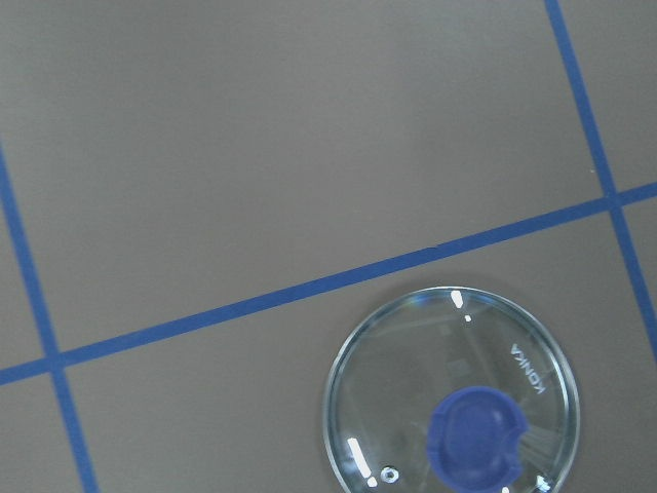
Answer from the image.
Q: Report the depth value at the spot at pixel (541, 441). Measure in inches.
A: I'd say 13.1 inches.
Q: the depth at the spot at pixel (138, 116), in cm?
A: Somewhere near 33.2 centimeters.
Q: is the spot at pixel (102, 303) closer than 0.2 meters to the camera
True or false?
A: false
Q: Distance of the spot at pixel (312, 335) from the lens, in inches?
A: That's 13.1 inches.
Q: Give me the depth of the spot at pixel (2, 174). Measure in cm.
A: It's roughly 32.7 centimeters from the lens.
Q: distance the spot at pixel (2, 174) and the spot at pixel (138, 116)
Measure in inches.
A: 4.0 inches
